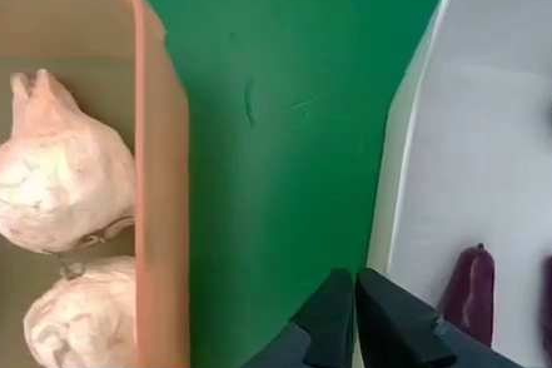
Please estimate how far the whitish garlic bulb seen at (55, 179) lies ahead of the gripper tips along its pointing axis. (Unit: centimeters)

1.6 centimeters

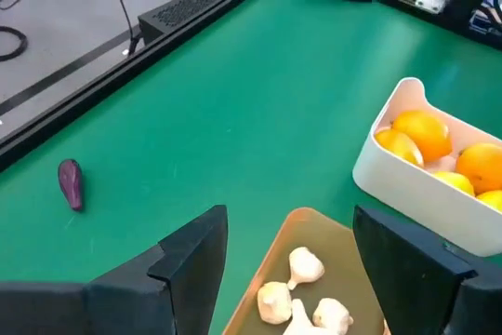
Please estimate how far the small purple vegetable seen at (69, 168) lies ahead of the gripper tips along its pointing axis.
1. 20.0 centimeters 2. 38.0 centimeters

1

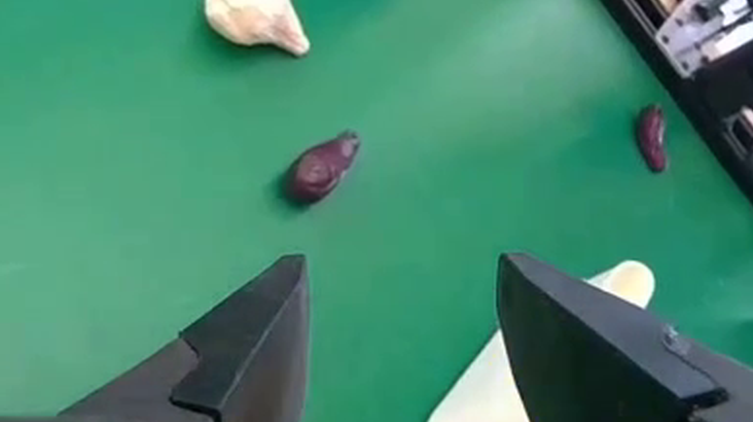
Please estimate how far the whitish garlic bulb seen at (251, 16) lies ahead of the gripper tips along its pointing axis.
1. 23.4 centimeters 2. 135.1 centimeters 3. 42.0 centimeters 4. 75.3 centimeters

1

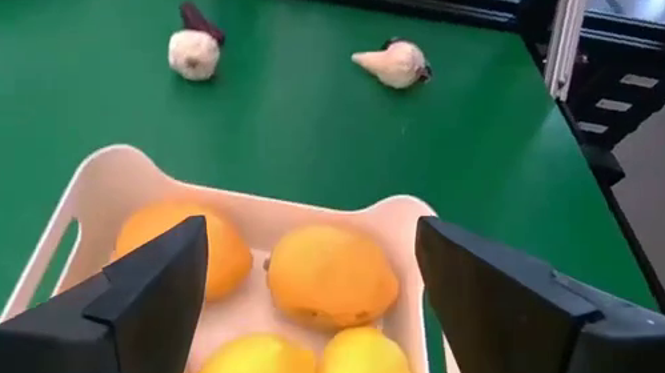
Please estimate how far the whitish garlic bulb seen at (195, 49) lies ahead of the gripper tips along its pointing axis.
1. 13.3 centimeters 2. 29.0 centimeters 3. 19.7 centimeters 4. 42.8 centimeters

2

